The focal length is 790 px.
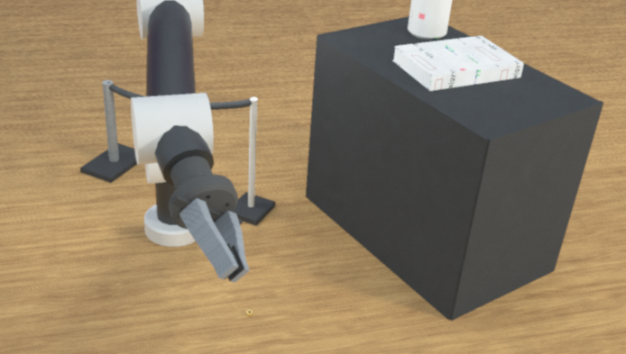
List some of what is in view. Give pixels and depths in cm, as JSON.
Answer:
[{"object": "book", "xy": [456, 62], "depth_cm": 129.7}]

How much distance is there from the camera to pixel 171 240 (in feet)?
4.683

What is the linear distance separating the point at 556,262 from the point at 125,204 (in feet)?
2.744

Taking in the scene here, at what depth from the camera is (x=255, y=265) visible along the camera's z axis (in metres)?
1.410

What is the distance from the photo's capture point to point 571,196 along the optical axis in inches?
53.18

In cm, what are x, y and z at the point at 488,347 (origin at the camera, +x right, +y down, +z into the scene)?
(28.5, 27.7, 126.8)

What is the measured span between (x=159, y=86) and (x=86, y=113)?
35.24 inches

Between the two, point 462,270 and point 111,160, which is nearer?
point 462,270

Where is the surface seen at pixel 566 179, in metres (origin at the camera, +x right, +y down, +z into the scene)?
(0.427, 0.005, 1.313)

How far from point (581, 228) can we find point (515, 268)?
293mm

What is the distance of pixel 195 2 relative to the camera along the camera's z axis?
46.63 inches

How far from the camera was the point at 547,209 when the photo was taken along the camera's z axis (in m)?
1.323

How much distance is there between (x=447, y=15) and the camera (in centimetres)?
143.1

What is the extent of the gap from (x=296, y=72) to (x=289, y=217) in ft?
2.227

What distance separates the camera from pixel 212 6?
2493mm

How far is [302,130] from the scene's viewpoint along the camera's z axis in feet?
6.059

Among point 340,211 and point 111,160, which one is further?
point 111,160
